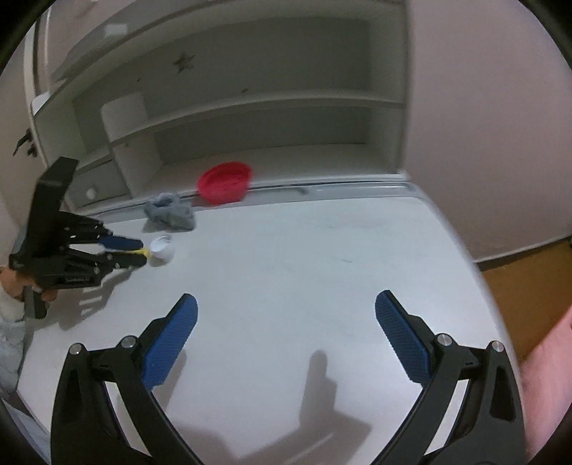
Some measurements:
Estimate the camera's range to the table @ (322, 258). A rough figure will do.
The depth is 0.22 metres.
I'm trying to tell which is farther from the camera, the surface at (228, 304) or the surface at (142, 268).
The surface at (142, 268), it's more distant.
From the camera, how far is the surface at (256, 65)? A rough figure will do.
Around 0.33 metres.
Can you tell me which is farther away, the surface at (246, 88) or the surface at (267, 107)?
My answer is the surface at (246, 88).
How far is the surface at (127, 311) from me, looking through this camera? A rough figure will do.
Looks like 0.18 metres.
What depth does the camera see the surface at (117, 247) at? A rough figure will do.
It's 0.22 metres away.
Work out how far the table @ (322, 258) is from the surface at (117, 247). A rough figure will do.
Around 0.25 metres.
